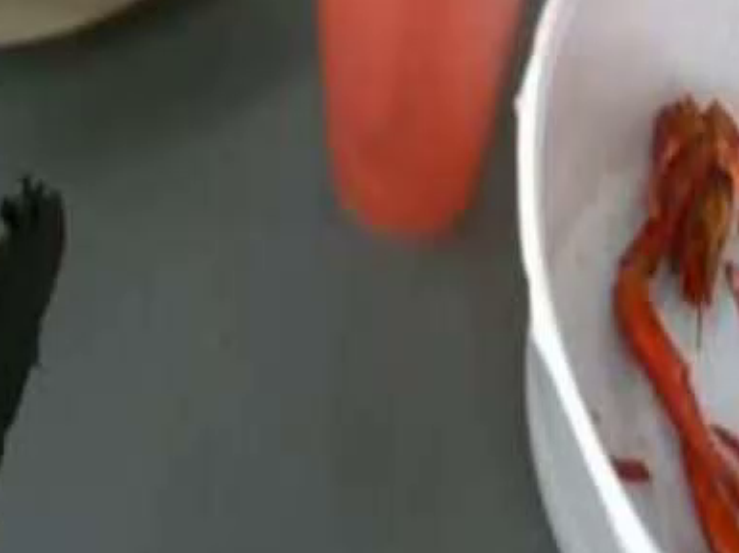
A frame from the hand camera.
Comparing the surface at [695, 457] with the surface at [85, 96], the nearer to the camera is the surface at [695, 457].
The distance between the lens and the surface at [144, 54] is 36.8 cm.
Out of the surface at [572, 479] and the surface at [286, 548], the one further from the camera is the surface at [286, 548].
The distance of the surface at [329, 377] from the surface at [286, 548] is about 4.6 cm.
Measured from the camera, the surface at [329, 377] is 31.6 cm away.
